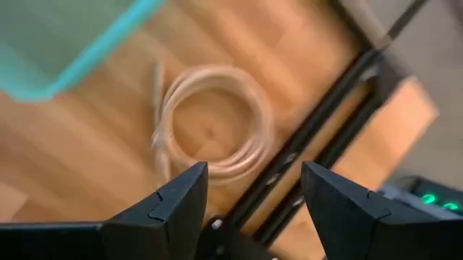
How far is the fingertip position from the teal bin near 61,33?
1. 0.05 meters
2. 0.25 meters
3. 0.54 meters
4. 0.12 meters
2. 0.25 meters

